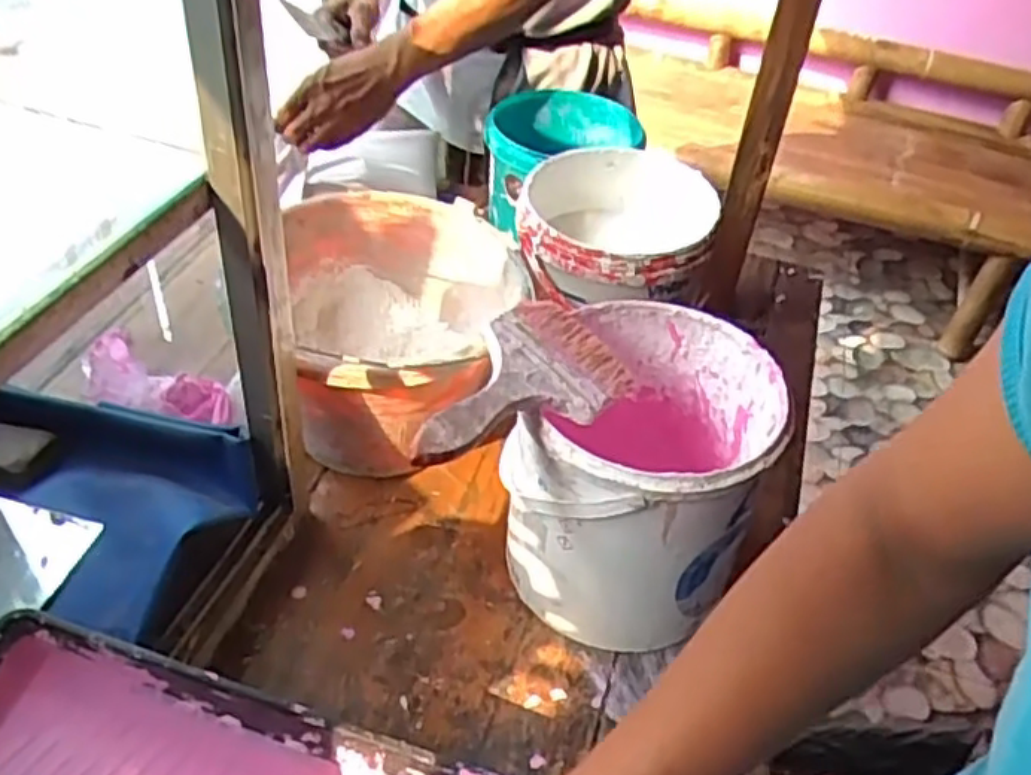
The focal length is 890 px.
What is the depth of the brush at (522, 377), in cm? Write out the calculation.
Edges: (412, 441), (636, 383)
True span parallel to the image plane ~ 14.3 cm
Span in pixels = sqrt((636 - 412)**2 + (441 - 383)**2) = 231 px
Depth = focal length * true span / span in pixels = 890 * 14.3 / 231 = 55.1 cm
